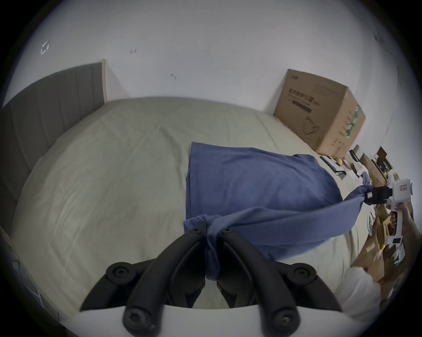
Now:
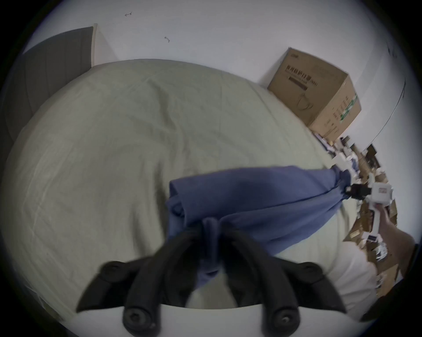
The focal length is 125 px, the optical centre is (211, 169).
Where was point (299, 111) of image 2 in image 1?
[306, 136]
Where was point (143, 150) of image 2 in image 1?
[165, 212]
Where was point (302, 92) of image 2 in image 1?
[307, 115]
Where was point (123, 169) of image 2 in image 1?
[149, 229]
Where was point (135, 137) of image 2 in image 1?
[156, 198]
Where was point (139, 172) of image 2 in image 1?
[163, 232]
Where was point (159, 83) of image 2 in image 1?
[170, 130]
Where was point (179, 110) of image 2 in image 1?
[191, 165]
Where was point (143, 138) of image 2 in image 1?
[163, 199]
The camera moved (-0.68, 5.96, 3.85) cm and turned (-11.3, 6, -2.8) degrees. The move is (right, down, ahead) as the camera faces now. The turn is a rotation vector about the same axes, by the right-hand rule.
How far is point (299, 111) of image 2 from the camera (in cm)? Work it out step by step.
In image 1: (306, 136)
Lens distortion: too large to triangulate
Depth: about 66.6 cm
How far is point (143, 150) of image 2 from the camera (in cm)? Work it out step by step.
In image 1: (165, 212)
Lens distortion: too large to triangulate
Depth: about 16.8 cm
